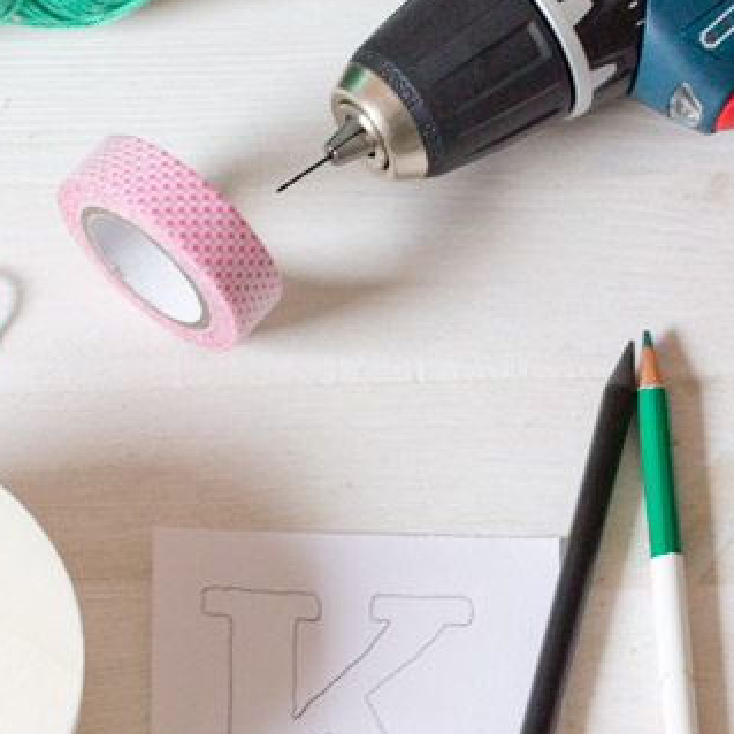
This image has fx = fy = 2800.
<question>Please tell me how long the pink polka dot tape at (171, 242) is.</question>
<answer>About 5cm.</answer>
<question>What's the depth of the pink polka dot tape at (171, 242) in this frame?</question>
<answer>About 64cm.</answer>
